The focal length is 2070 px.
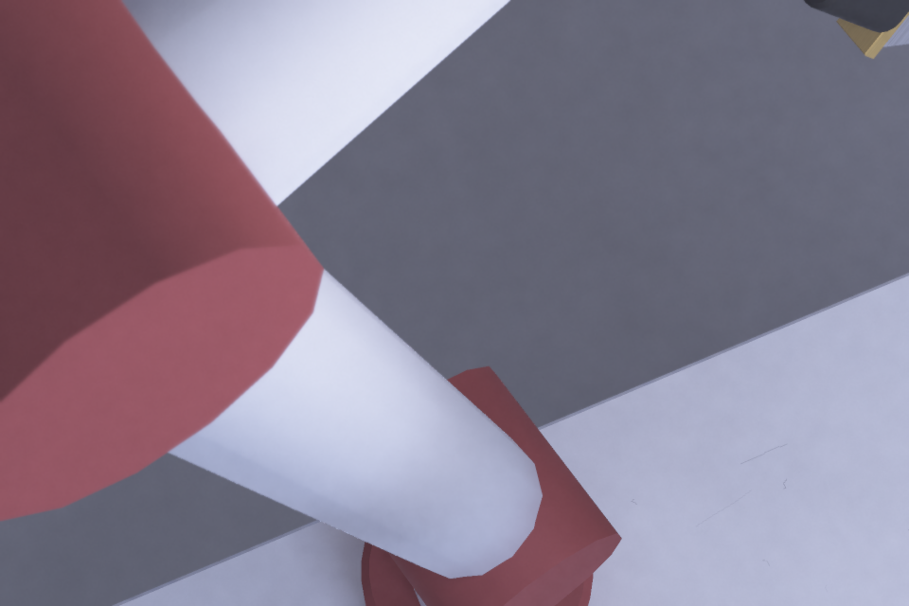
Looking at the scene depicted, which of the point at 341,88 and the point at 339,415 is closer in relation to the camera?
the point at 341,88

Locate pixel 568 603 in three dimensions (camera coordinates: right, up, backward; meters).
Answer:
(0.053, -0.139, -0.957)

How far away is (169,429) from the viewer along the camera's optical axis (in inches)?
16.72

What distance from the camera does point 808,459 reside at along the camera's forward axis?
101.9cm

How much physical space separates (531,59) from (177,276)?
165.3 cm

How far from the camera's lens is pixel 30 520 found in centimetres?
183.1

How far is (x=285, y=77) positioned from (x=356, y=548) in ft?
1.93

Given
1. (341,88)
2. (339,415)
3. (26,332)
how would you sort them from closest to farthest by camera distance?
(26,332), (341,88), (339,415)

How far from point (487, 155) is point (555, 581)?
113.7 centimetres

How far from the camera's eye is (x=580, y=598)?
95.8 cm

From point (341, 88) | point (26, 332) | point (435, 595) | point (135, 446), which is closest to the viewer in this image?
point (26, 332)

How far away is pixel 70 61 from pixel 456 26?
152mm

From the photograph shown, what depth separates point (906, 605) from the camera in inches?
39.06

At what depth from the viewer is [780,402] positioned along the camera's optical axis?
1029 mm

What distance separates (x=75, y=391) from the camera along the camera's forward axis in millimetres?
378

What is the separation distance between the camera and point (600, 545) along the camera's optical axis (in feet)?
2.79

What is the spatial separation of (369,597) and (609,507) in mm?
131

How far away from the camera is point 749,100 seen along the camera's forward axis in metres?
1.98

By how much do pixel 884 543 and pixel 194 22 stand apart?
65.9 centimetres

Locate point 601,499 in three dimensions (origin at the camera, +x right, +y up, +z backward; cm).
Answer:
(7.2, -9.6, -101.1)

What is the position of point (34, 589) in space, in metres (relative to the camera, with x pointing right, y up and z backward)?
(-0.368, -0.251, -1.808)

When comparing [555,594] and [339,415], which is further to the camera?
[555,594]
